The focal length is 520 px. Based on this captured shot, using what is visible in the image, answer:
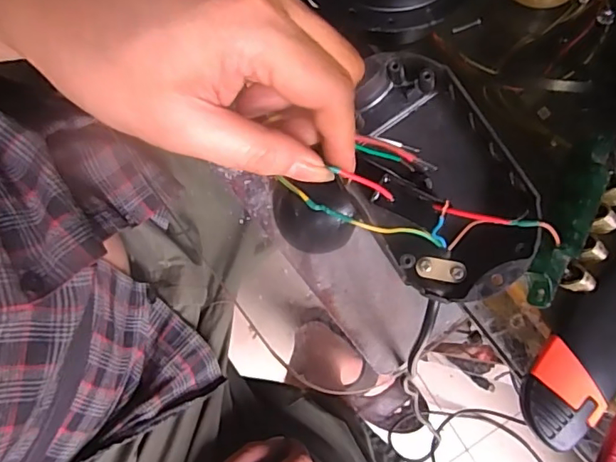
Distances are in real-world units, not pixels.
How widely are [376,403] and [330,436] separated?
1.523 feet

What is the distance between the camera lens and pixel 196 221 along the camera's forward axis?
0.578 meters

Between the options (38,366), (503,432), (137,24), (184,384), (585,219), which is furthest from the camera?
(503,432)

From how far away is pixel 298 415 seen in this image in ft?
1.941

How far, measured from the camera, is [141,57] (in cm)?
19.1

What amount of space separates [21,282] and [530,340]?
0.295 meters

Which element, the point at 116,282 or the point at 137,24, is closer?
the point at 137,24

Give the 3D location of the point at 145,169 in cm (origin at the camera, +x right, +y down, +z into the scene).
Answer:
(-14.5, -5.5, 48.8)

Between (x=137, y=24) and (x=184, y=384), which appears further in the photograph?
(x=184, y=384)

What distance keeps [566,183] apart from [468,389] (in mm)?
900

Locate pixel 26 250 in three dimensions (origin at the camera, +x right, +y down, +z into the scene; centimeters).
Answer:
(-17.3, 1.2, 33.9)

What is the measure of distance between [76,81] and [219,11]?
62 mm

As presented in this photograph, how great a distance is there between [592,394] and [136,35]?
0.251m

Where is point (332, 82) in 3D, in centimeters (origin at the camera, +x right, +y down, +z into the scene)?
(1.0, -5.8, 20.6)

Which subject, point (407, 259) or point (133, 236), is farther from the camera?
point (133, 236)

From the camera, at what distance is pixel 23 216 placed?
350 millimetres

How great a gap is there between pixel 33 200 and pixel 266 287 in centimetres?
76.0

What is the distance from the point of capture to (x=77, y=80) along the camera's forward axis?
203 mm

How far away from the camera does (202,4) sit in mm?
186

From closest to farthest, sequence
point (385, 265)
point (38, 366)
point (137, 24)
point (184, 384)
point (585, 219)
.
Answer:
point (137, 24)
point (585, 219)
point (38, 366)
point (385, 265)
point (184, 384)

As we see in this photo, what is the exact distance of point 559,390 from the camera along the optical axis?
0.803 feet

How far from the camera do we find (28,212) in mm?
357

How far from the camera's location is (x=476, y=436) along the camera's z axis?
3.450 ft
